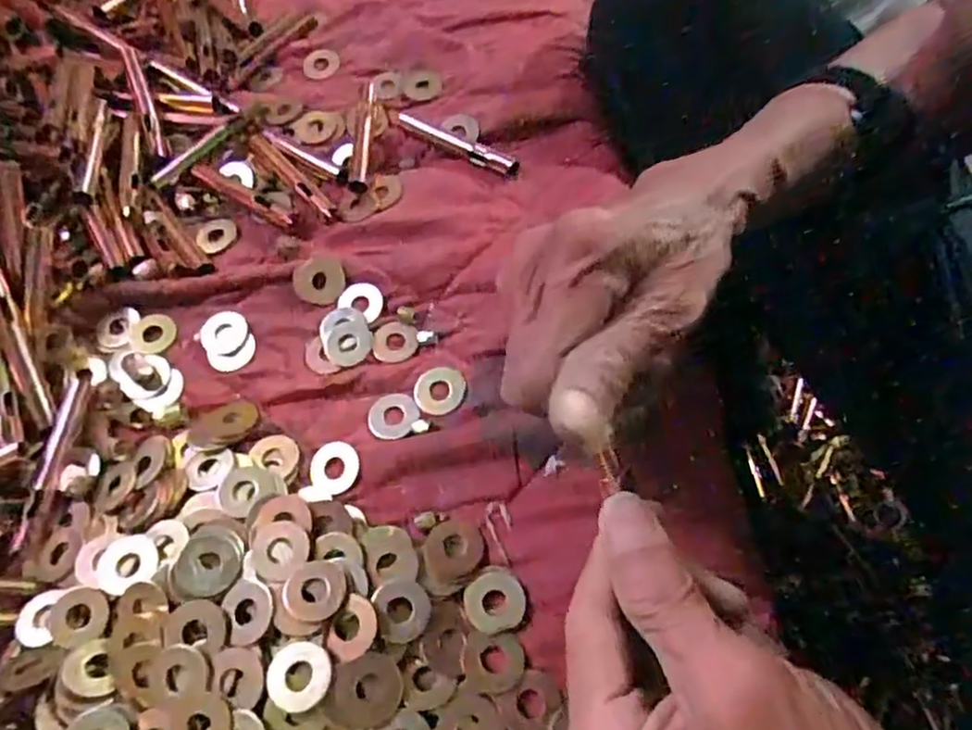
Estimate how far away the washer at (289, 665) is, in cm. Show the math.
Edges: (299, 640), (299, 713)
True size ≈ 2.8 cm
Apparent size = 713 - 640 = 73 px
Focal length ≈ 680 px
Depth = focal length × true size / apparent size = 680 × 2.8 / 73 = 26.1 cm
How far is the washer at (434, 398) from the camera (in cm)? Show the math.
Edges: (412, 391), (466, 391)
True size ≈ 2.6 cm
Apparent size = 466 - 412 = 54 px
Depth = focal length × true size / apparent size = 680 × 2.6 / 54 = 32.7 cm
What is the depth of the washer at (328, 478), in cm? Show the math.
Edges: (335, 441), (335, 496)
True size ≈ 2.6 cm
Apparent size = 496 - 441 = 55 px
Depth = focal length × true size / apparent size = 680 × 2.6 / 55 = 32.1 cm
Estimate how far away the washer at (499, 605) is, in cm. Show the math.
Edges: (494, 567), (494, 634)
True size ≈ 2.8 cm
Apparent size = 634 - 567 = 67 px
Depth = focal length × true size / apparent size = 680 × 2.8 / 67 = 28.4 cm
